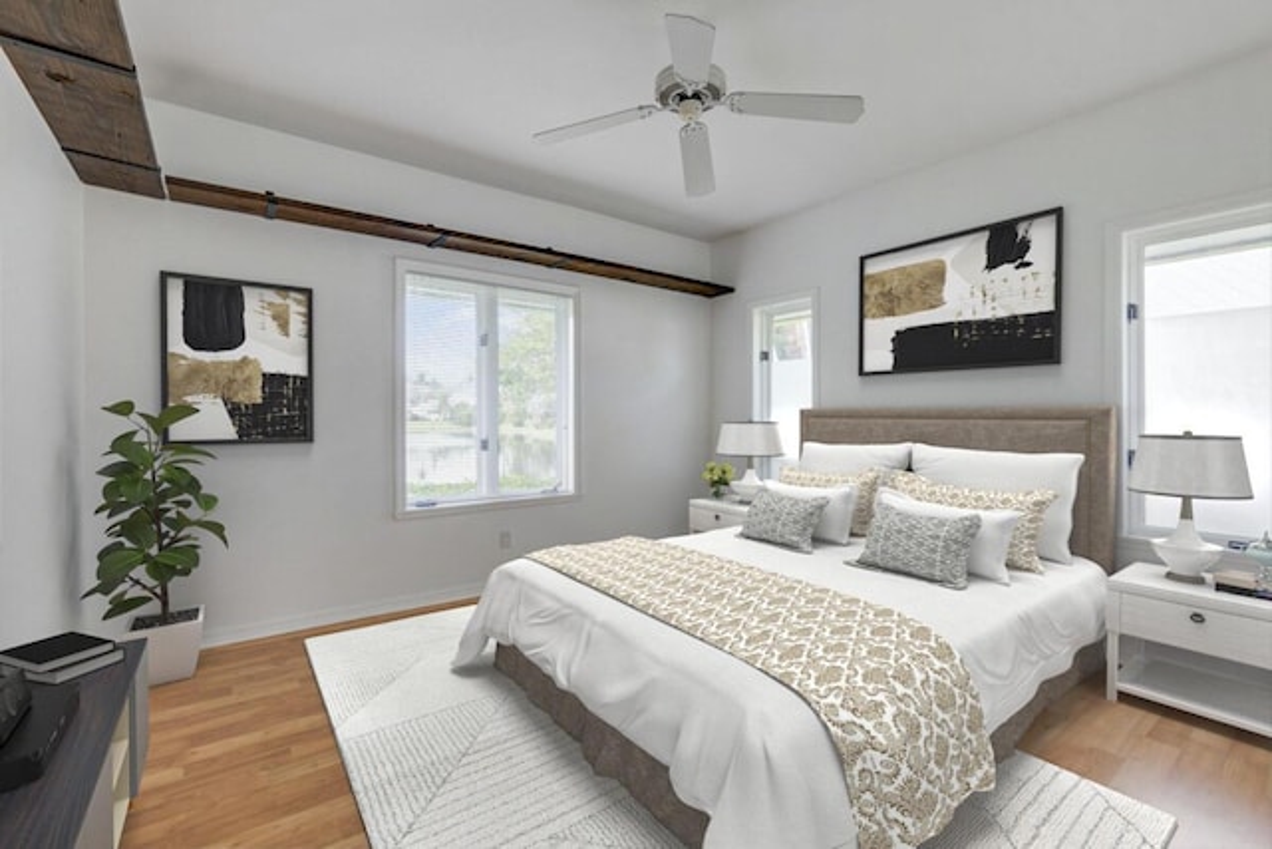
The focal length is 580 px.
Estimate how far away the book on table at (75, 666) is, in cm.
156.9
